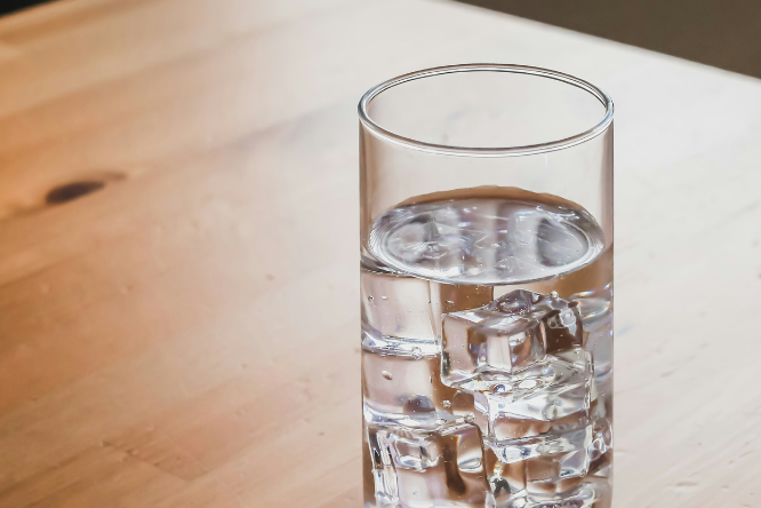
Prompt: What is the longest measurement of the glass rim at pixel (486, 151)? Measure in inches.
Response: 2.7 in

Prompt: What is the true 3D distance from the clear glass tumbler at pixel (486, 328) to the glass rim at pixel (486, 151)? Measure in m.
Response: 0.049 m

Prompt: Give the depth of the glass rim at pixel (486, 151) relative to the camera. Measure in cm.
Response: 50.3 cm

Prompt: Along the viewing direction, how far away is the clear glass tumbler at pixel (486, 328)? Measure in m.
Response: 0.521 m

